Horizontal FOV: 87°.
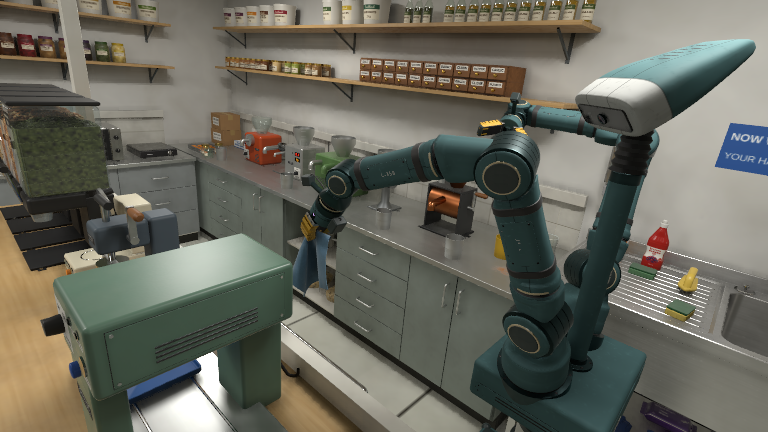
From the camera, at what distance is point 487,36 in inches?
87.85

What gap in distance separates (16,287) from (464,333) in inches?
67.01

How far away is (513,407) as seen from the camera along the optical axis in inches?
36.23

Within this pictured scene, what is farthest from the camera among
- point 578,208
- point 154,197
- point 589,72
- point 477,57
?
point 154,197

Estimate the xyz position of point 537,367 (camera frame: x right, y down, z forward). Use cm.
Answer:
(32.0, 31.6, 84.2)

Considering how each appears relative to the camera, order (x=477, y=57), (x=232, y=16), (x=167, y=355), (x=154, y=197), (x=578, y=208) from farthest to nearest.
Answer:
(x=232, y=16)
(x=154, y=197)
(x=477, y=57)
(x=578, y=208)
(x=167, y=355)

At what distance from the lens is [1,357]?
39.29 inches

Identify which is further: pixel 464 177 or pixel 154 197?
pixel 154 197

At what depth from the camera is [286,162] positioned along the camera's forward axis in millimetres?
3092

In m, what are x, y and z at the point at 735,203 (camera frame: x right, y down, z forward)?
(1.440, -0.051, 1.654)

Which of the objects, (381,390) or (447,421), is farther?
(381,390)

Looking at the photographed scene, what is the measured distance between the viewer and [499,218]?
2.352 ft

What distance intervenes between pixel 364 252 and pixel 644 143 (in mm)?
1649

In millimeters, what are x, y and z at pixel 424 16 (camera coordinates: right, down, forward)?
(239, -1180, 2387)

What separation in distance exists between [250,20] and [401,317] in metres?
2.809

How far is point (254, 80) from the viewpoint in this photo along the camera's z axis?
12.780ft

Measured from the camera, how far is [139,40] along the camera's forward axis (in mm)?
3513

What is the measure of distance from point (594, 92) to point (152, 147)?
11.674 ft

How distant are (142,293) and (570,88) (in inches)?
79.63

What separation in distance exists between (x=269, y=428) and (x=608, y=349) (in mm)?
856

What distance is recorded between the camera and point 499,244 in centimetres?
197.3

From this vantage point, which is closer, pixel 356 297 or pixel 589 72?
pixel 589 72

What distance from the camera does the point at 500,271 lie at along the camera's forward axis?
185.8 cm
